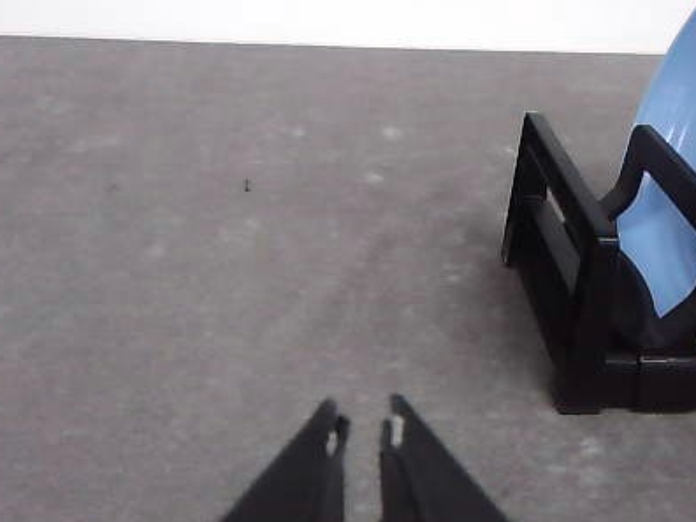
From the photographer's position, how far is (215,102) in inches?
23.11

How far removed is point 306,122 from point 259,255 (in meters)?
0.185

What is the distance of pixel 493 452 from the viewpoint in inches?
11.60

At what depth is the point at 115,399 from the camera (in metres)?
0.312

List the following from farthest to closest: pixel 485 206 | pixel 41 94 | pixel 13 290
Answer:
pixel 41 94
pixel 485 206
pixel 13 290

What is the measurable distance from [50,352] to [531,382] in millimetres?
199

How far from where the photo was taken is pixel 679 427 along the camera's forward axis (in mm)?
309

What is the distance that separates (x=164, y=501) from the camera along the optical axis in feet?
0.888

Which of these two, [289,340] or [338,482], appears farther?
[289,340]

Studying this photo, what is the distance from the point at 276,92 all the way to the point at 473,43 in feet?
0.701

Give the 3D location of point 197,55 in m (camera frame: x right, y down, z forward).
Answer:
(-0.129, -0.177, 0.683)

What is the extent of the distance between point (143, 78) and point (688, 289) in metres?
0.452

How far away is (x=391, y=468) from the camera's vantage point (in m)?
0.105

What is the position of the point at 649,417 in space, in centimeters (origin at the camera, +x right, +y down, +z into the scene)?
(11.8, 6.1, 31.4)

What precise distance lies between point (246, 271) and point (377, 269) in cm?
6.4

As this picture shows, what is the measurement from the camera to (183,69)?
64.8cm

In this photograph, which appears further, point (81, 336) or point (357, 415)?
point (81, 336)

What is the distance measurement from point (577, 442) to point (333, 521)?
222mm

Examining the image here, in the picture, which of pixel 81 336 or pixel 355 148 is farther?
pixel 355 148

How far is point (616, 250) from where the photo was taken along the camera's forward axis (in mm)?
277

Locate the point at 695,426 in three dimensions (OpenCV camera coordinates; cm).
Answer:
(13.4, 6.4, 31.0)

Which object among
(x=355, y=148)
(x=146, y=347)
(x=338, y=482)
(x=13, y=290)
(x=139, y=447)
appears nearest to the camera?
(x=338, y=482)

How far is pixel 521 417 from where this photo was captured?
1.021ft
